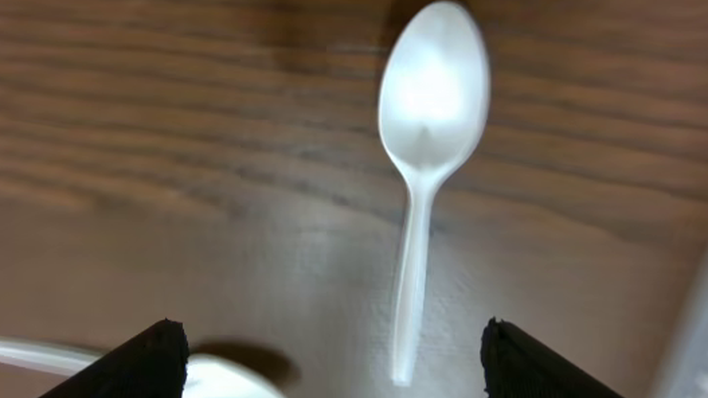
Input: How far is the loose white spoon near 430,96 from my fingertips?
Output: 3.8 in
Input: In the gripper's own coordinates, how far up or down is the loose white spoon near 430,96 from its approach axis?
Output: up by 1.3 in
